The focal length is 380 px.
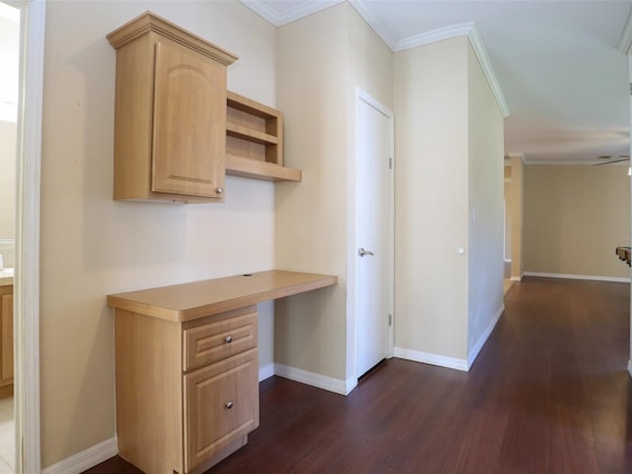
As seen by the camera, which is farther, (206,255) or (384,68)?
(384,68)

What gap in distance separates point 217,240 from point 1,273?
152cm

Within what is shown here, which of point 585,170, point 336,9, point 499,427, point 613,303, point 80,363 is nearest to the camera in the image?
point 80,363

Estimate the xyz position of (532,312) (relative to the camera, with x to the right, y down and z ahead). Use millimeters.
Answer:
(2927, 1018, 5259)

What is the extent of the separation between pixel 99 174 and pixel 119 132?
0.74ft

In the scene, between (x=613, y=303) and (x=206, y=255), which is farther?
(x=613, y=303)

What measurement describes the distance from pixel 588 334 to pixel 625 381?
141cm

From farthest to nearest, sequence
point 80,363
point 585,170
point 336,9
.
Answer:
point 585,170
point 336,9
point 80,363

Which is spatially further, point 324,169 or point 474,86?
point 474,86

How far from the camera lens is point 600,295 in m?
6.58

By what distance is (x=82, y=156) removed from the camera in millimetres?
1761

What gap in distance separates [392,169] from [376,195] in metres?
0.40

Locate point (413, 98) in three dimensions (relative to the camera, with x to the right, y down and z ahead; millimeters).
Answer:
(833, -1191, 3304)

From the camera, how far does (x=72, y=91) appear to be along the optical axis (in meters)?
1.72

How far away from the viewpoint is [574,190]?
8.69 m

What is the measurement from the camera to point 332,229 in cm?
268

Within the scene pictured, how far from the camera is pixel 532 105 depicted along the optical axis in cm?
499

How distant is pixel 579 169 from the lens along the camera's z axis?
28.5 feet

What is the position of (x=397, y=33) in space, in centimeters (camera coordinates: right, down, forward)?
(67, -167, 315)

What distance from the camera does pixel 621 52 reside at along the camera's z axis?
3.47 meters

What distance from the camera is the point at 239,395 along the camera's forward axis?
6.14 feet

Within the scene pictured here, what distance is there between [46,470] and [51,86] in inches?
66.5

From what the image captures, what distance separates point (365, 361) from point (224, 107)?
2077 mm
